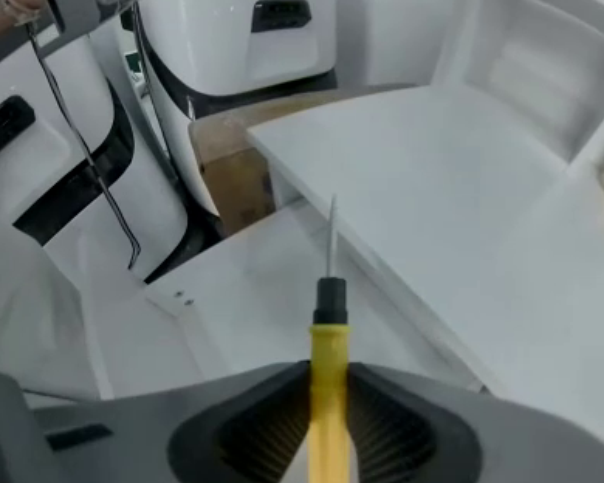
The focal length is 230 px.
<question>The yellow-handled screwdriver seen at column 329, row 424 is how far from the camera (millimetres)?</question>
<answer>94mm</answer>
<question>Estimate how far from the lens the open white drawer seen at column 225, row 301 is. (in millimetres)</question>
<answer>344mm</answer>
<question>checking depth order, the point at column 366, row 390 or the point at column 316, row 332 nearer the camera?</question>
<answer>the point at column 366, row 390</answer>
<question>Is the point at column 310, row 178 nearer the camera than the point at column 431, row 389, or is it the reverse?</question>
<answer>the point at column 431, row 389</answer>
